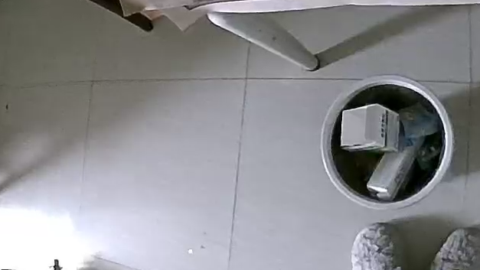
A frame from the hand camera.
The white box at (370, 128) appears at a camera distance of 83.4cm.
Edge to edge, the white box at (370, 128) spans 11.6cm.
